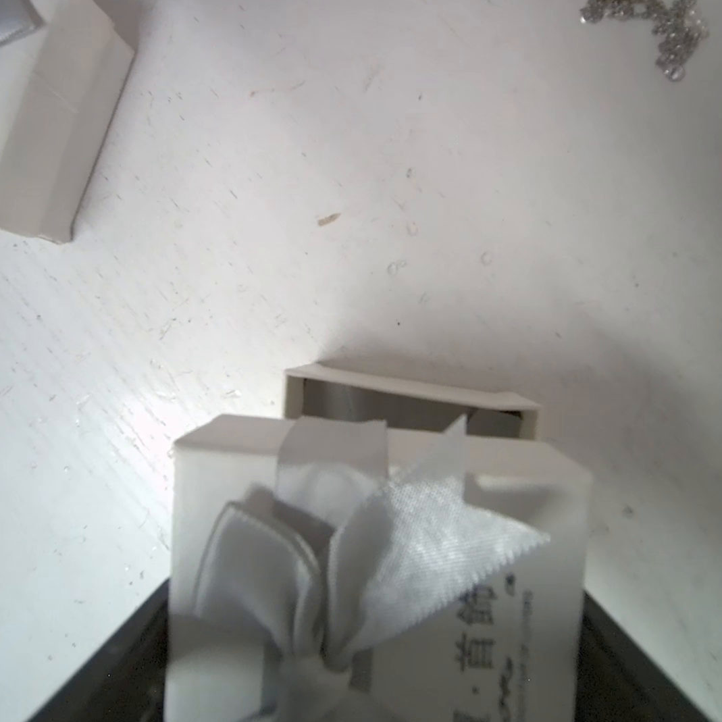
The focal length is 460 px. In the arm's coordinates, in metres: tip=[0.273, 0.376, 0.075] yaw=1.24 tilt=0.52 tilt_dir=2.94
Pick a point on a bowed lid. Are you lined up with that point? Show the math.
Bowed lid: pixel (533, 502)
Going straight down, the gripper lands at: (372, 599)
Offset right in the image: about 0.029 m
Offset up in the image: about 0.024 m
Image right, in the arm's axes = (cos(yaw), sin(yaw)) = (cos(1.24), sin(1.24)) = (0.325, 0.946)
Image up, in the arm's axes = (-sin(yaw), cos(yaw)) = (-0.946, 0.325)
Move = offset right * image right + offset up * image up = 0.029 * (0.325, 0.946) + 0.024 * (-0.946, 0.325) = (-0.013, 0.035) m
New position = tip + move = (0.273, 0.376) + (-0.013, 0.035) = (0.260, 0.411) m
Length of the move = sqrt((-0.013)^2 + 0.035^2) = 0.037 m
Lined up (within 0.02 m)? 0.037 >= 0.02, so no
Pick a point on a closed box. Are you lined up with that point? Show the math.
Closed box: pixel (40, 123)
Going straight down, the gripper lands at: (372, 599)
Offset right in the image: about -0.107 m
Offset up in the image: about 0.114 m
Image right, in the arm's axes = (cos(yaw), sin(yaw)) = (cos(1.24), sin(1.24)) = (0.325, 0.946)
Image up, in the arm's axes = (-sin(yaw), cos(yaw)) = (-0.946, 0.325)
Move = offset right * image right + offset up * image up = -0.107 * (0.325, 0.946) + 0.114 * (-0.946, 0.325) = (-0.143, -0.064) m
New position = tip + move = (0.273, 0.376) + (-0.143, -0.064) = (0.130, 0.312) m
Length of the move = sqrt((-0.143)^2 + (-0.064)^2) = 0.157 m
Lined up (within 0.02 m)? 0.157 >= 0.02, so no
